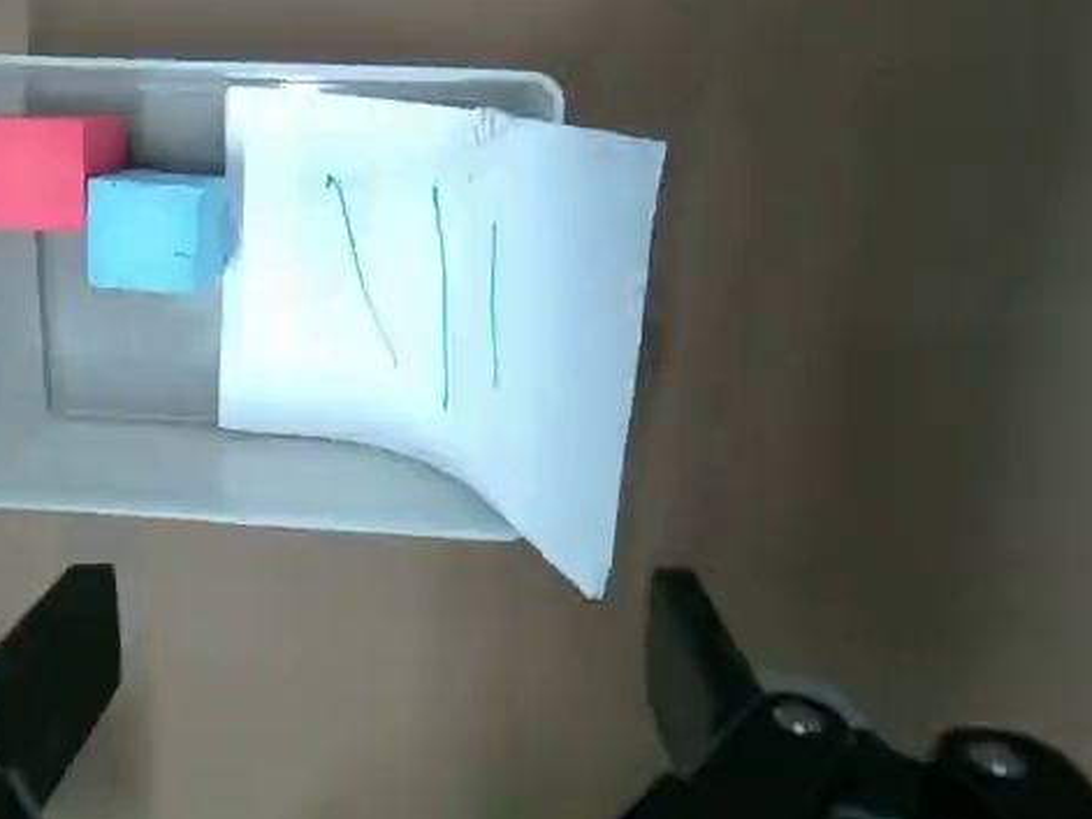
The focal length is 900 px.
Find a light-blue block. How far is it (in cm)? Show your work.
Location: (158, 233)
Endpoints: (86, 233), (226, 233)
Size in pixels = 226 − 86 = 140 px
True size ≈ 7.6 cm
Depth = focal length × true size / size in pixels = 900 × 7.6 / 140 = 48.9 cm
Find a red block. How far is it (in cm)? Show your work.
Location: (49, 172)
Endpoints: (49, 117), (49, 230)
Size in pixels = 230 − 117 = 113 px
True size ≈ 6.1 cm
Depth = focal length × true size / size in pixels = 900 × 6.1 / 113 = 48.6 cm
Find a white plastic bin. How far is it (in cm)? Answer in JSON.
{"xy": [212, 497], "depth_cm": 49.7}
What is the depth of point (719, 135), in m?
0.518
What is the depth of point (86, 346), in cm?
57.0
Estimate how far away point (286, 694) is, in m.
0.621
